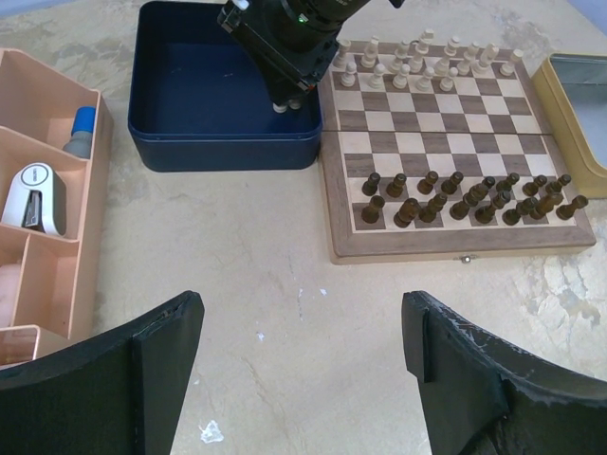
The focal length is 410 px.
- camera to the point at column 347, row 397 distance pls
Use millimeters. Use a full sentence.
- Along the camera's viewing axis, the point at column 347, row 397 is 350mm out.
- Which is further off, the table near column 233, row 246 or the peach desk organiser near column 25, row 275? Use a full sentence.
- Depth comparison of the table near column 233, row 246 and the peach desk organiser near column 25, row 275: the farther is the table.
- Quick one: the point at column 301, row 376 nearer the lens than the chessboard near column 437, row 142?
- yes
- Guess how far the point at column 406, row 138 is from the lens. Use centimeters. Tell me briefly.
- The point at column 406, row 138 sits 44.7cm from the camera.
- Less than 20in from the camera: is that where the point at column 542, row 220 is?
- yes
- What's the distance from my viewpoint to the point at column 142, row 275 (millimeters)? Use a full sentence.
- From the lens, the point at column 142, row 275 is about 379mm away.
